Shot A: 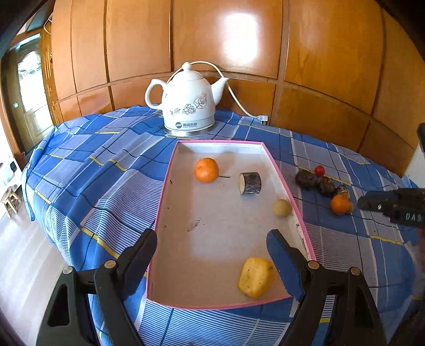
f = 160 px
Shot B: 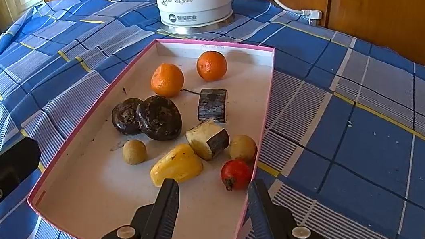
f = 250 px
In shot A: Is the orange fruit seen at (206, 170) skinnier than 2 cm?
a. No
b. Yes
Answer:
a
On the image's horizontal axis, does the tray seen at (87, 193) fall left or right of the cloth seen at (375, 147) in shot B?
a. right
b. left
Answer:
b
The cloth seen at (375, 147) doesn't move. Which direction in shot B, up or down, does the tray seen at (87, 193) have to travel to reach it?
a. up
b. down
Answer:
a
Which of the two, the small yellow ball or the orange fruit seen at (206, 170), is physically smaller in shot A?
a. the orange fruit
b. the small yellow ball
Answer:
b
